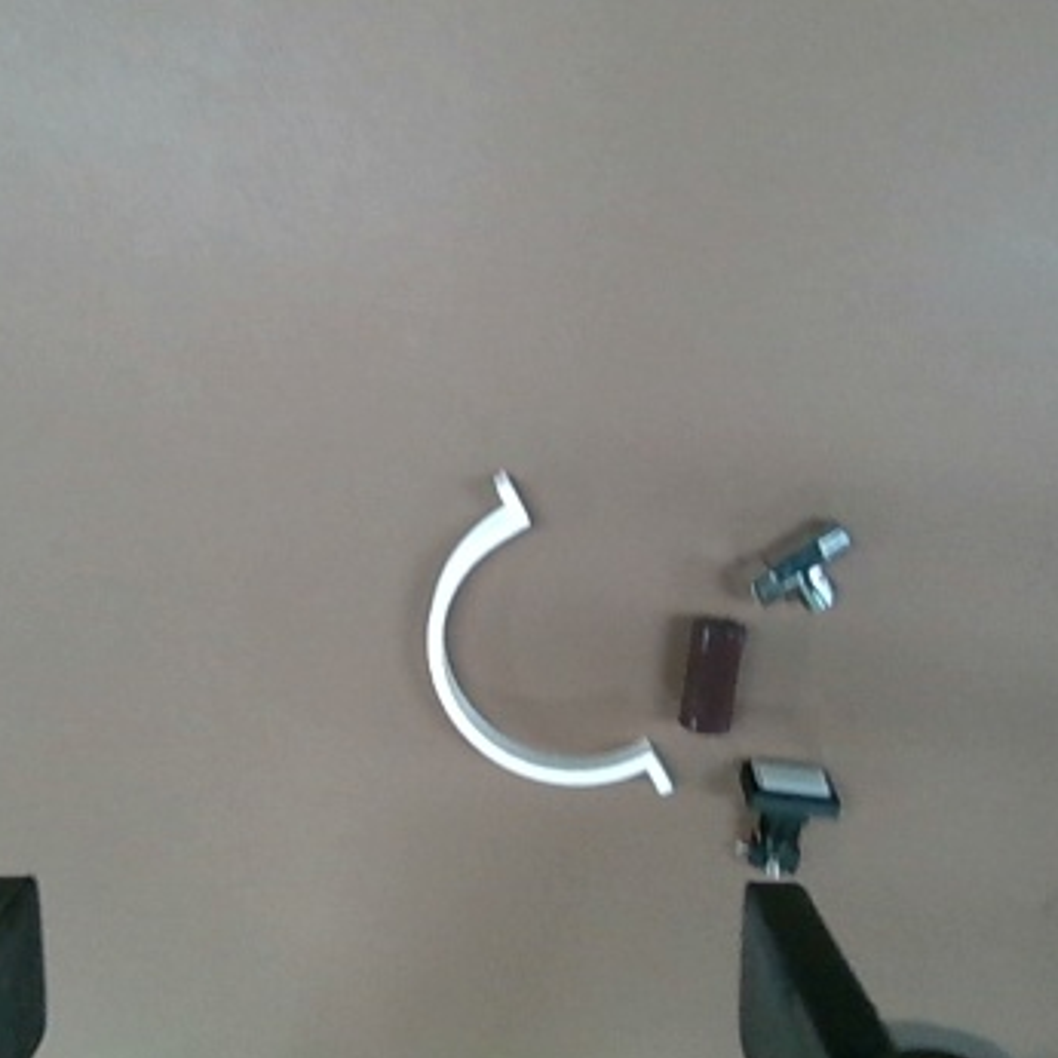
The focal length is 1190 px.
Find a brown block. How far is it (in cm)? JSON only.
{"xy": [709, 670], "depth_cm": 64.8}
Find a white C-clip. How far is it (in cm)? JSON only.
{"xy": [446, 670], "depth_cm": 66.0}
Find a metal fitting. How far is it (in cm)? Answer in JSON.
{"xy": [801, 565], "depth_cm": 63.9}
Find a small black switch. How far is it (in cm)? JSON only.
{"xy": [786, 798], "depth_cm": 65.4}
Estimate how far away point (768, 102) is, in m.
0.614
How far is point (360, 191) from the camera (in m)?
0.630
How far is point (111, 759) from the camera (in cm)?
69.6
